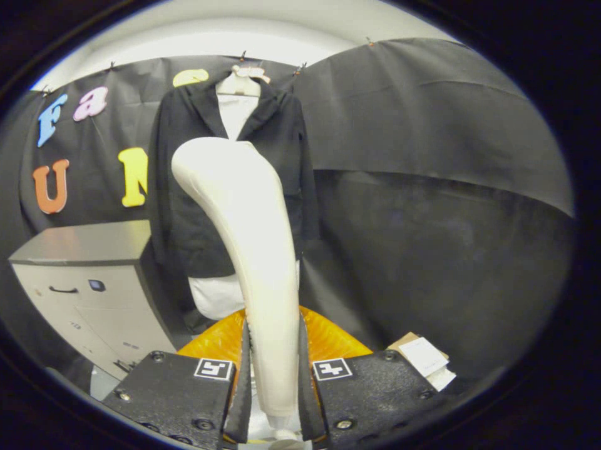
dist the spot at pixel (399, 179) to the white shirt at (236, 112)? Tell me briefly.
Somewhere around 52.4 centimeters.
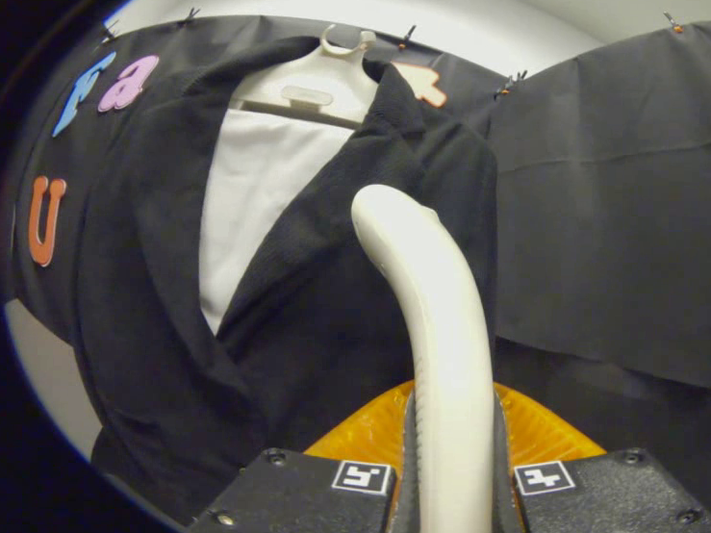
dist the white shirt at (251, 188) to the spot at pixel (542, 338)? Tell me briefly.
Somewhere around 46.7 centimeters.
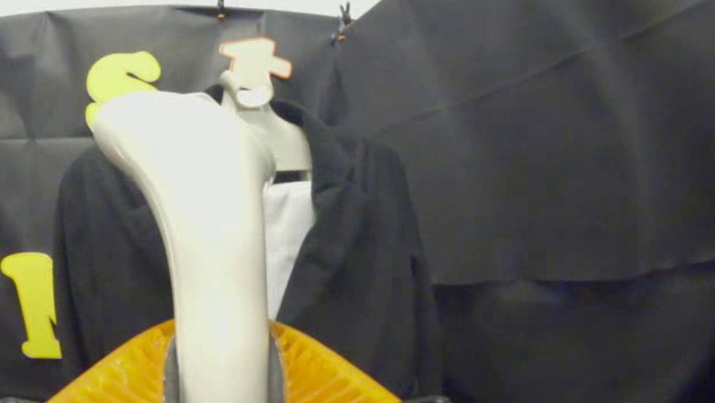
dist the black jacket at (363, 260) to the spot at pixel (342, 43)? Tell me briefly.
Somewhere around 80.2 centimeters.
